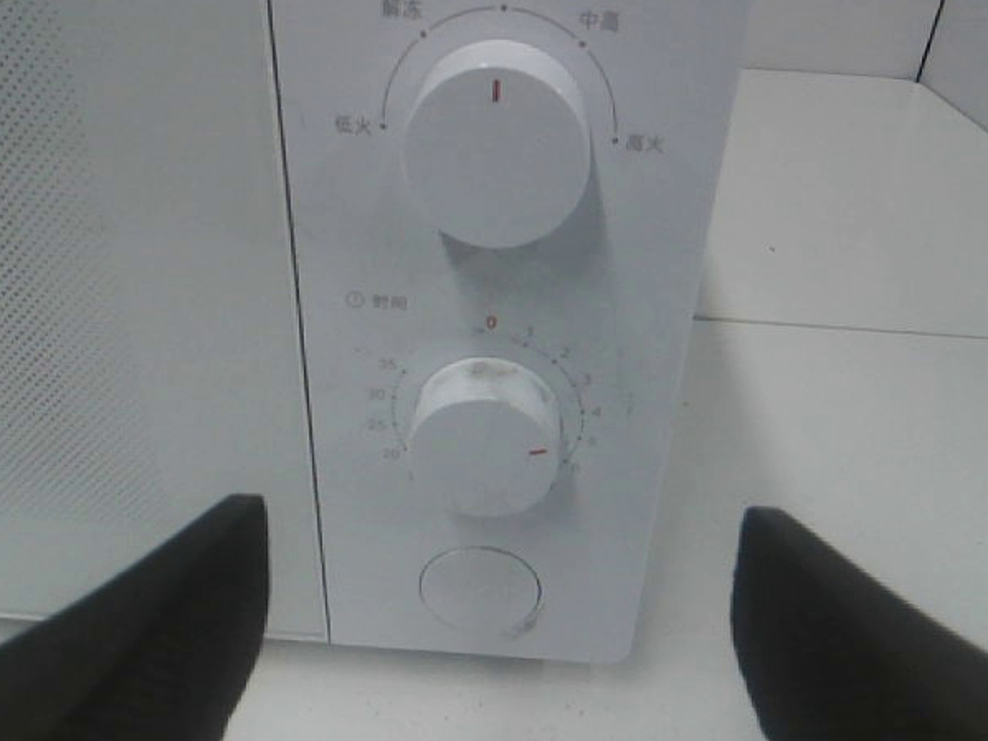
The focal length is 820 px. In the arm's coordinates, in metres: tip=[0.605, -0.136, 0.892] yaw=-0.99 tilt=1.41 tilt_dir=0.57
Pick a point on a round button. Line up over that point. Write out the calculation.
Round button: pixel (479, 588)
Spot straight below the gripper: below the picture
Gap right in the picture ≈ 0.000 m
Gap up in the picture ≈ 0.085 m
Picture right, in the arm's axes = (cos(yaw), sin(yaw)) = (cos(-0.99), sin(-0.99)) = (0.549, -0.836)
Picture up, in the arm's axes = (-sin(yaw), cos(yaw)) = (0.836, 0.549)
Move = gap right × picture right + gap up × picture up = 0.000 × (0.549, -0.836) + 0.085 × (0.836, 0.549) = (0.071, 0.047) m
Goal = tip + move = (0.605, -0.136) + (0.071, 0.047) = (0.676, -0.089) m
Distance to move = √(0.071² + 0.047²) = 0.085 m
Lined up already (within 0.02 m)? 0.085 ≥ 0.02, so no
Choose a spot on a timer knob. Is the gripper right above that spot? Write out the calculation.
Timer knob: pixel (481, 435)
Spot straight below the gripper: below the picture
Gap right in the picture ≈ -0.004 m
Gap up in the picture ≈ 0.067 m
Picture right, in the arm's axes = (cos(yaw), sin(yaw)) = (cos(-0.99), sin(-0.99)) = (0.549, -0.836)
Picture up, in the arm's axes = (-sin(yaw), cos(yaw)) = (0.836, 0.549)
Move = gap right × picture right + gap up × picture up = -0.004 × (0.549, -0.836) + 0.067 × (0.836, 0.549) = (0.054, 0.040) m
Goal = tip + move = (0.605, -0.136) + (0.054, 0.040) = (0.659, -0.096) m
Distance to move = √(0.054² + 0.040²) = 0.067 m
Lined up (within 0.02 m)? 0.067 ≥ 0.02, so no
